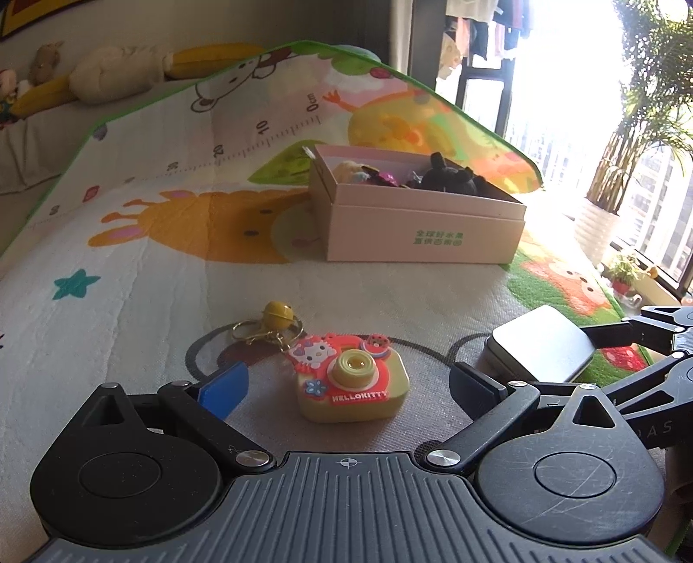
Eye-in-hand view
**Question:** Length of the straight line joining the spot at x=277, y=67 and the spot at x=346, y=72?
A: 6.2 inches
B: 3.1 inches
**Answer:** A: 6.2 inches

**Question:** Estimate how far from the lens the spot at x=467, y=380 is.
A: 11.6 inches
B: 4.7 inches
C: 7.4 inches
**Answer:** B: 4.7 inches

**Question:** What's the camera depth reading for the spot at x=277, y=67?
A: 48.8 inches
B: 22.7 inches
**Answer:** B: 22.7 inches

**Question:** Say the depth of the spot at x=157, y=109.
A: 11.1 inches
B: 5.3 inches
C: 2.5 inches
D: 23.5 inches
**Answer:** D: 23.5 inches

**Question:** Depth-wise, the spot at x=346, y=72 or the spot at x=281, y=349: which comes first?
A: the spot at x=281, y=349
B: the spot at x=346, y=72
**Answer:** A: the spot at x=281, y=349

